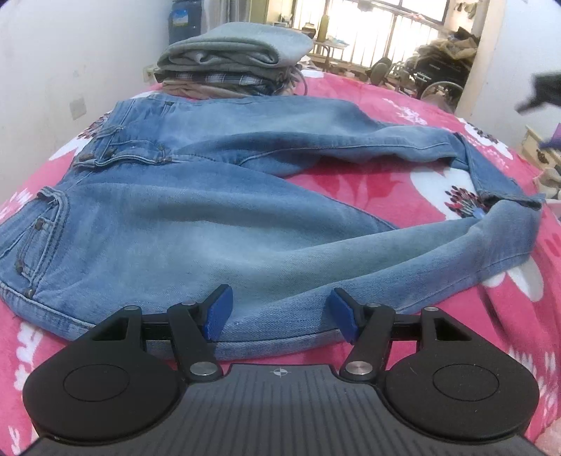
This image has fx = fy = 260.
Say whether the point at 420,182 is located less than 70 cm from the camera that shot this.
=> yes
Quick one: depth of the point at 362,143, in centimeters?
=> It's roughly 28.4 cm from the lens.
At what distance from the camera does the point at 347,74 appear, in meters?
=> Looks like 2.739 m.
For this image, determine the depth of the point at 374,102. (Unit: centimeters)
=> Roughly 52.4 cm from the viewpoint.
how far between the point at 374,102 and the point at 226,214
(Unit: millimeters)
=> About 502 mm, straight-line.
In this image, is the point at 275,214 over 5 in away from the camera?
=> yes
